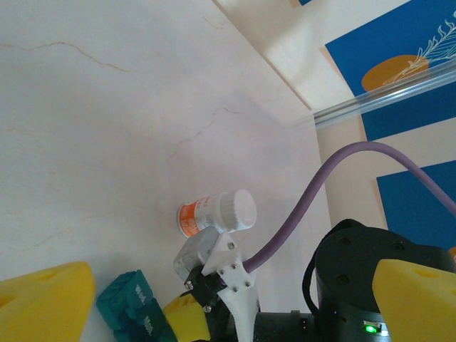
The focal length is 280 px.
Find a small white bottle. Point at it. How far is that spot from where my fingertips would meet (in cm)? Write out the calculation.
Where the fingertips would meet: pixel (233, 274), depth ~ 9.4 cm
Small white bottle: pixel (230, 211), depth ~ 27.6 cm
Forward = object depth - fingertip depth = 27.6 - 9.4 = 18.2 cm
Right of the fingertips ~ 0.0 cm
Down from the fingertips ~ 0.6 cm
Straight-line distance = sqrt(forward**2 + right**2 + down**2) = sqrt(18.2**2 + 0.0**2 + 0.6**2) = 18.2 cm
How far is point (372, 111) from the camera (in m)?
0.834
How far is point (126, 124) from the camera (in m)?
0.296
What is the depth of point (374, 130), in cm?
81.2
